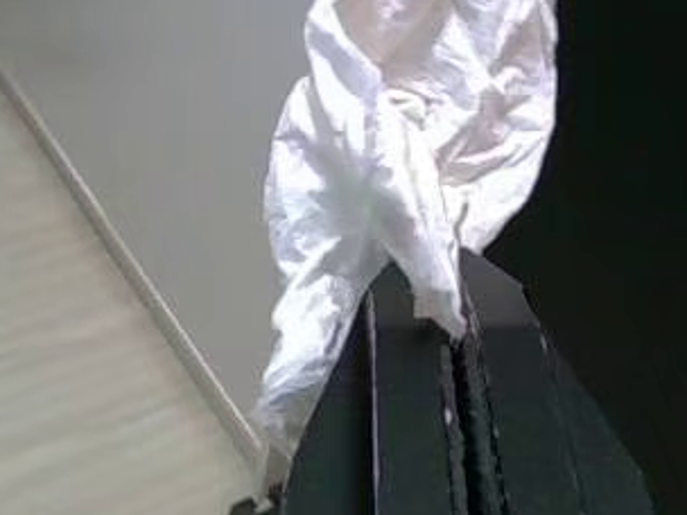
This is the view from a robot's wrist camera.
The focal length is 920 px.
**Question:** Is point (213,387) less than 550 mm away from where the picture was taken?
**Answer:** Nope

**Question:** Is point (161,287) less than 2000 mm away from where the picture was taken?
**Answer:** Yep

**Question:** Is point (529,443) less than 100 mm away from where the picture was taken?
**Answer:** Yep

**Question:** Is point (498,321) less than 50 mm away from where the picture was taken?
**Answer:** Nope

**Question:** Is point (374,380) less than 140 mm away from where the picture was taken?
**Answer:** Yep

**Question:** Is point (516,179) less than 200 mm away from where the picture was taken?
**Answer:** Yep

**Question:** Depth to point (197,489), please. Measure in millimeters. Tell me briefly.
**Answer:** The distance between the lens and point (197,489) is 1013 mm.

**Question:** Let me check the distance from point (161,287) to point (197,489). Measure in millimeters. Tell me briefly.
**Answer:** Going straight from point (161,287) to point (197,489) covers 230 mm.

